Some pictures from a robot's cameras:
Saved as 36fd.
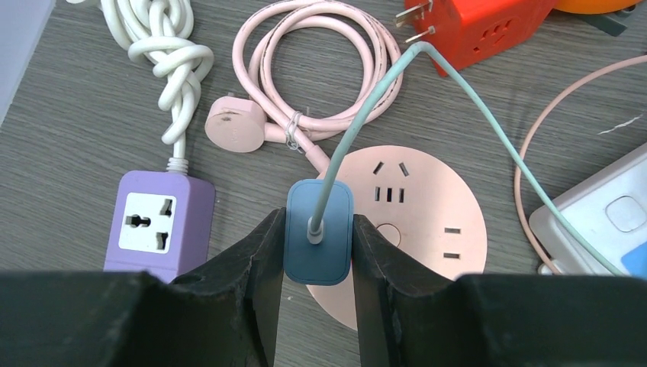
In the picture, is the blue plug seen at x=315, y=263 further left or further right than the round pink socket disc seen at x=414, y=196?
Left

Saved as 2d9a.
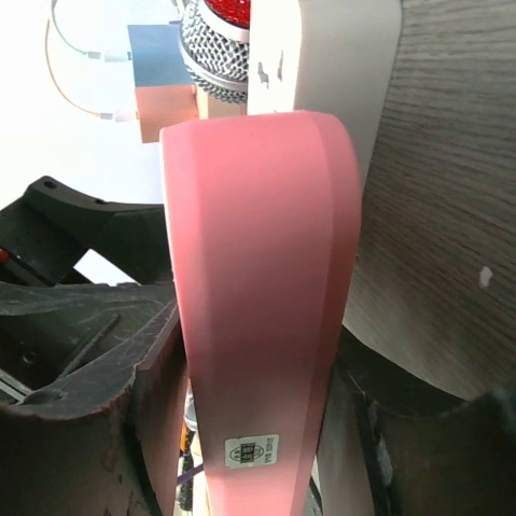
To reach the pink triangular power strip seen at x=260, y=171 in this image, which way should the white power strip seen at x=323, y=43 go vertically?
Down

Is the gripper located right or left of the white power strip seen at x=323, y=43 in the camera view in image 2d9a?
Left

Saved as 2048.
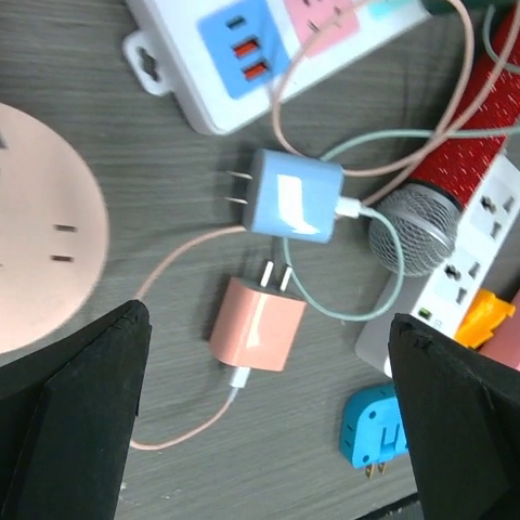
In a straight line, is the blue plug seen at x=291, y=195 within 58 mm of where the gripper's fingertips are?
No

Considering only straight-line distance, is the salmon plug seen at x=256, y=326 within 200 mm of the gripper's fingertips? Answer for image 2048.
Yes

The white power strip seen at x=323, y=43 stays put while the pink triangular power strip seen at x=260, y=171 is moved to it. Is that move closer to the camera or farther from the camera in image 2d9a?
Farther

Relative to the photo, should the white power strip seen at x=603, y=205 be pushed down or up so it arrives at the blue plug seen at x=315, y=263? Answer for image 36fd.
Down

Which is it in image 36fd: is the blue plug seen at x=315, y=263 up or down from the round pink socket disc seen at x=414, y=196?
Down

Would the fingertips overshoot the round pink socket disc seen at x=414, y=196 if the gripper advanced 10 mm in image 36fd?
No

